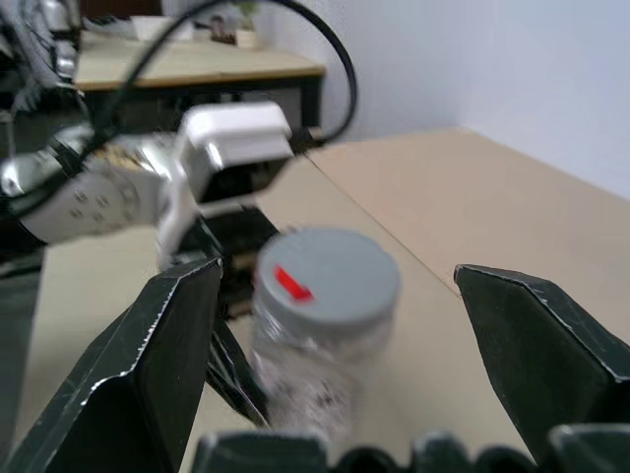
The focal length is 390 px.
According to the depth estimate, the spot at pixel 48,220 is 23.0cm from the camera.
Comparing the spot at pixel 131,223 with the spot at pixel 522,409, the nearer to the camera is the spot at pixel 522,409.
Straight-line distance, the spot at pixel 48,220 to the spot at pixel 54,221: 0.3cm.
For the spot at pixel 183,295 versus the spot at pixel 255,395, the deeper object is the spot at pixel 255,395.
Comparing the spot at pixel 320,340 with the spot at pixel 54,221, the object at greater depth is the spot at pixel 54,221.
